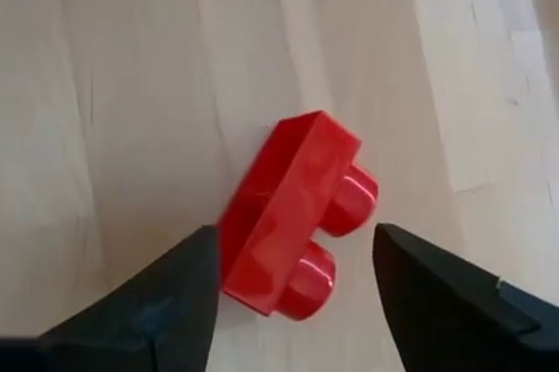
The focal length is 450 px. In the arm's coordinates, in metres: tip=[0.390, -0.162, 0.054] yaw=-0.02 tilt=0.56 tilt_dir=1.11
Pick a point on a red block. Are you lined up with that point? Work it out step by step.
Red block: at (306, 190)
Spot straight below the gripper: (260, 242)
Error right in the image ~ 0.015 m
Error up in the image ~ 0.016 m
Image right, in the arm's axes = (cos(yaw), sin(yaw)) = (cos(-0.02), sin(-0.02)) = (1.000, -0.020)
Image up, in the arm's axes = (-sin(yaw), cos(yaw)) = (0.020, 1.000)
Move = error right * image right + error up * image up = 0.015 * (1.000, -0.020) + 0.016 * (0.020, 1.000) = (0.015, 0.016) m
Target = tip + move = (0.390, -0.162) + (0.015, 0.016) = (0.405, -0.146) m
Distance to move = sqrt(0.015**2 + 0.016**2) = 0.022 m
Lined up (within 0.02 m)? 0.022 >= 0.02, so no
